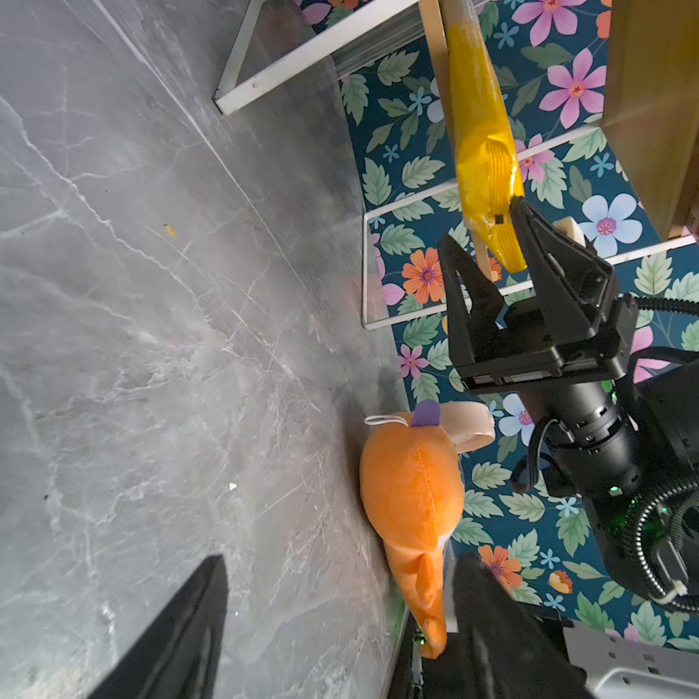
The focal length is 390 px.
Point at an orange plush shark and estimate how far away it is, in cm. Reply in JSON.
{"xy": [412, 484], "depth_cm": 32.8}
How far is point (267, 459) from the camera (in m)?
0.259
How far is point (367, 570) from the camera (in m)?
0.370
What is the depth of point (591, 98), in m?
0.566
